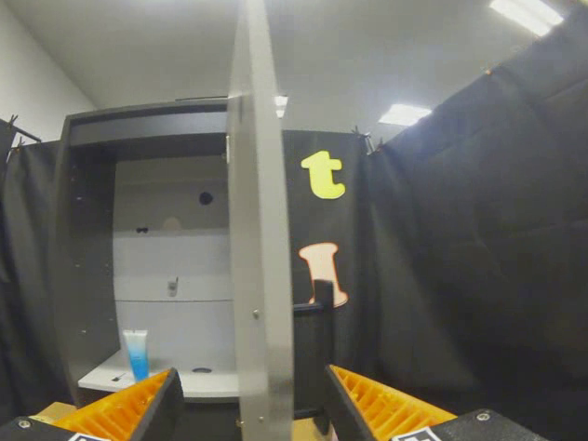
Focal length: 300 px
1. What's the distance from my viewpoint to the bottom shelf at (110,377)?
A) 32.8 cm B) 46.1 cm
B)
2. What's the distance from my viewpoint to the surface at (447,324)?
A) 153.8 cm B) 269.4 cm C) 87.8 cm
C)
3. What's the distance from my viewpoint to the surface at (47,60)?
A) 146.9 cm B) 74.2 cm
A)
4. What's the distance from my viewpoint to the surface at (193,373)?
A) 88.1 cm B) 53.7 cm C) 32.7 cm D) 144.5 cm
B)
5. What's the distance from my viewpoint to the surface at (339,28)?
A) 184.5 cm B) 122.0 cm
A)
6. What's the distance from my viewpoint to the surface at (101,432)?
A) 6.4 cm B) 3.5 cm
A)
